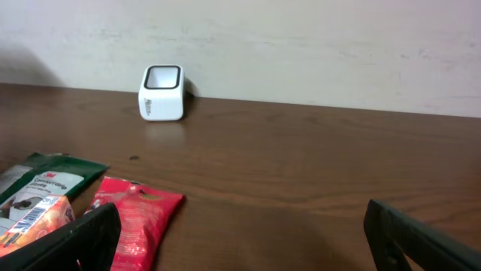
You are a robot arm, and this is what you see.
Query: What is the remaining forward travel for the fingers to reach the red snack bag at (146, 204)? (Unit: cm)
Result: Approx. 14.4 cm
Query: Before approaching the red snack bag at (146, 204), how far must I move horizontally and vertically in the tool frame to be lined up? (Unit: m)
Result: 0.104 m left / 0.114 m down
